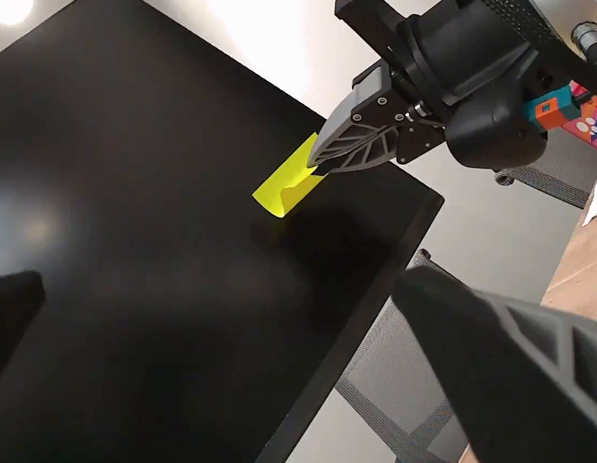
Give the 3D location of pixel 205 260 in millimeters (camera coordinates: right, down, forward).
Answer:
(-61, 21, 359)

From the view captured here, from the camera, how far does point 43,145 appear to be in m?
0.365

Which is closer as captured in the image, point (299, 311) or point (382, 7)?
point (382, 7)

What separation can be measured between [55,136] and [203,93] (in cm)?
12.2

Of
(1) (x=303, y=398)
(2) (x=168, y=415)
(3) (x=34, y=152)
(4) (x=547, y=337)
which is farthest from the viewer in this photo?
(3) (x=34, y=152)

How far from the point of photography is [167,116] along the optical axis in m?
0.398

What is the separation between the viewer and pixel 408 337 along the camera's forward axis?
4.539 ft

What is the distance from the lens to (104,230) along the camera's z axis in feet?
1.151

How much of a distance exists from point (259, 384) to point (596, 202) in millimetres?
730

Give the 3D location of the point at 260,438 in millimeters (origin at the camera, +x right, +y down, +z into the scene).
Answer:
(-21, 122, 323)

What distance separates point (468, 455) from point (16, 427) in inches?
22.48

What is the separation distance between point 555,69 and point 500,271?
2149 mm

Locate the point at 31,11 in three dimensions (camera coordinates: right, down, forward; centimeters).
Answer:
(-131.1, -106.9, 232.1)

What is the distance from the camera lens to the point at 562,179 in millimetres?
1017

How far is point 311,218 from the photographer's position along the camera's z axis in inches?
15.31

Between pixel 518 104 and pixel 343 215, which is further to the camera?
pixel 343 215

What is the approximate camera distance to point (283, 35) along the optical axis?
6.957ft

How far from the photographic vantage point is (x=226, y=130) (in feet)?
1.329

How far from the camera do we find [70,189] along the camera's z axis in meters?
0.356

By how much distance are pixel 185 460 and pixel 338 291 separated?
14.3 centimetres

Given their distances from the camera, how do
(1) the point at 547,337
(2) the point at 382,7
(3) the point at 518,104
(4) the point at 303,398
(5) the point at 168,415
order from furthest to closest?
1. (4) the point at 303,398
2. (5) the point at 168,415
3. (2) the point at 382,7
4. (3) the point at 518,104
5. (1) the point at 547,337

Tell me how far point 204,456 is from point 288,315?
0.325 ft

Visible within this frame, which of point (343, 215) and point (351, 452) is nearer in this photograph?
point (343, 215)
